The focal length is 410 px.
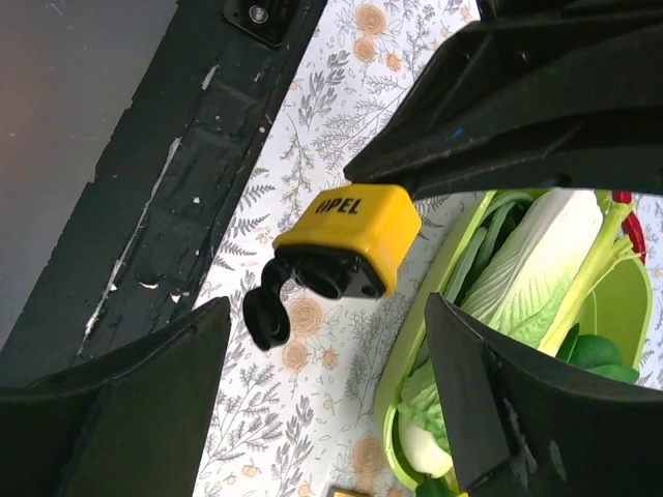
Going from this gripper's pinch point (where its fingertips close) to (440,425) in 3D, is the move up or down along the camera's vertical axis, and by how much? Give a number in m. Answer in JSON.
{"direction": "down", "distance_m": 0.115}

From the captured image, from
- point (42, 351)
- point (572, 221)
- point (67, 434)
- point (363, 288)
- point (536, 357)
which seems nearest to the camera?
point (67, 434)

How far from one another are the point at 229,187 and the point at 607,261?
1.411 ft

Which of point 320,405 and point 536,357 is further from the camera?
point 320,405

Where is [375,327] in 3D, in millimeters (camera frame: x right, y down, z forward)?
(49, 83, 455)

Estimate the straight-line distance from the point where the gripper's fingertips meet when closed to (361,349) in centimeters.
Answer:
31.3

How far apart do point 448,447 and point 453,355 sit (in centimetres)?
28.5

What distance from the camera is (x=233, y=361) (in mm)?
403

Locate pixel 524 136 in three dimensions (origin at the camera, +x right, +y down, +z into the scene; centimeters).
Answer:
(7.3, -4.4, 15.3)

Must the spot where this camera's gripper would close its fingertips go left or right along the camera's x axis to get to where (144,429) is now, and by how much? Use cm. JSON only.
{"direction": "left", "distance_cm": 3.7}

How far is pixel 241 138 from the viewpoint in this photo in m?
0.42

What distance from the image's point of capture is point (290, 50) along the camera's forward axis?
0.45 metres

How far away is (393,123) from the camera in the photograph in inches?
6.93

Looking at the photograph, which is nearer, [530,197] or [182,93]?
[182,93]

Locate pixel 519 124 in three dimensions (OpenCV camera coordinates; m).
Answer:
(0.065, -0.045, 0.141)

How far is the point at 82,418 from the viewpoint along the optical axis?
62 millimetres

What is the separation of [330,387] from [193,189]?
0.25 m

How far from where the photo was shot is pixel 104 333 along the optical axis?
370mm

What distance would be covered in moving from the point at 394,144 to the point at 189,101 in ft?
1.03

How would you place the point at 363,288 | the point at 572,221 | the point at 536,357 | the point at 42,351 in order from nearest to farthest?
the point at 536,357, the point at 363,288, the point at 42,351, the point at 572,221

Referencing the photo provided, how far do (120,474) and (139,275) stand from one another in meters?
0.34

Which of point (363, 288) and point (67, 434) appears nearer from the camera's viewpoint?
point (67, 434)

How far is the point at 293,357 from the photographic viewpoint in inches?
16.65

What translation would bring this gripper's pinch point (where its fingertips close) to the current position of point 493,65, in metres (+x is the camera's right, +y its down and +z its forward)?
(0.066, -0.094, 0.012)

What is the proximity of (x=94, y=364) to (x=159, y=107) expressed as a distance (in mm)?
375

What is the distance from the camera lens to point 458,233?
427mm

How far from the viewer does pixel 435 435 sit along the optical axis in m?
0.36
